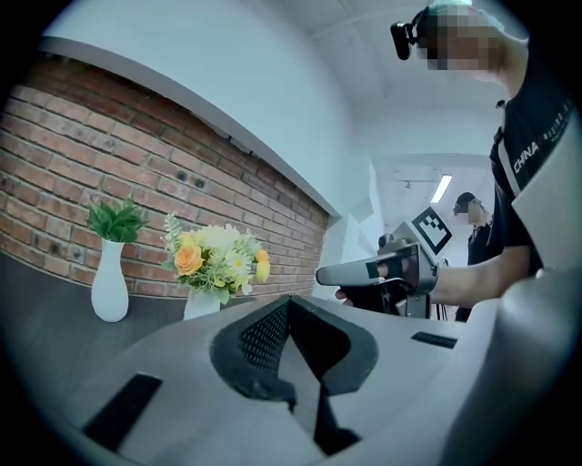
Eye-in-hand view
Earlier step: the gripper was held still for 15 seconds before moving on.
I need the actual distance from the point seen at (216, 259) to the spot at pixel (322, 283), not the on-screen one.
0.150 m
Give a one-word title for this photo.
Gripper
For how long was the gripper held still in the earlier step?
15 seconds
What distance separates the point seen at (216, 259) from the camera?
0.183 m
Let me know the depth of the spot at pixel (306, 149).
0.713 m
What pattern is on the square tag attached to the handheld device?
A black and white blocky marker
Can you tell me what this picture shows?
A wide-angle view from a gripper shows its dark jaws in front of two white vases with flowers and leaves by a brick wall, while a person on the right holds a similar device.
